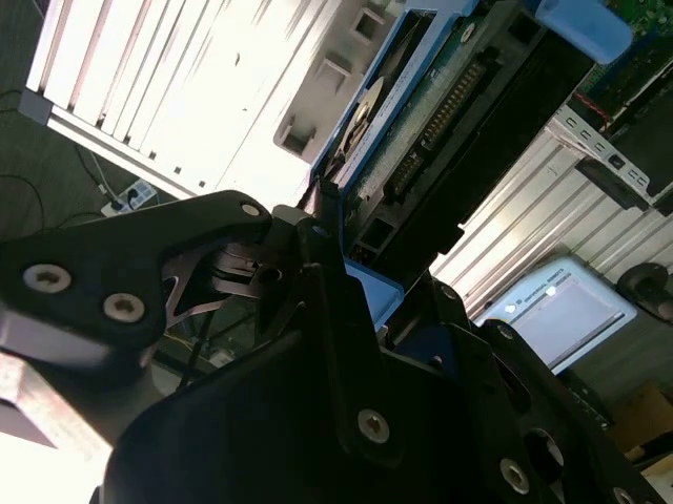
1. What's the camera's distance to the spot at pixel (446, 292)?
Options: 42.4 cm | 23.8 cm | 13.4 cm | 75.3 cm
13.4 cm
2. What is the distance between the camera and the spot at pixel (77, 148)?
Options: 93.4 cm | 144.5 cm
144.5 cm
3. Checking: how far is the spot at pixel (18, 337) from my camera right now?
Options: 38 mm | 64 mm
64 mm
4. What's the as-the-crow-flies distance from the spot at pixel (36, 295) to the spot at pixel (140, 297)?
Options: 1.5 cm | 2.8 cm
1.5 cm
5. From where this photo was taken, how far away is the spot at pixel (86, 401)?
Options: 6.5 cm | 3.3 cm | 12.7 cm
6.5 cm
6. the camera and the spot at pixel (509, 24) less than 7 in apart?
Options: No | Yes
Yes
